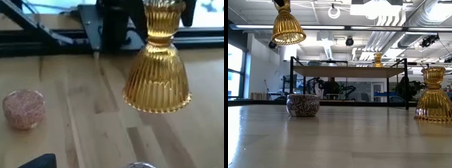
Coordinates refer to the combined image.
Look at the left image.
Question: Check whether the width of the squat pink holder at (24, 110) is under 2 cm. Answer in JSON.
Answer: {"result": false}

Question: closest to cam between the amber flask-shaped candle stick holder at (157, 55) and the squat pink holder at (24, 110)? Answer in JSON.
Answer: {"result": "amber flask-shaped candle stick holder"}

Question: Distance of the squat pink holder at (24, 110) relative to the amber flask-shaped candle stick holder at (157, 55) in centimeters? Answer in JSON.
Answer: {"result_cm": 23.7}

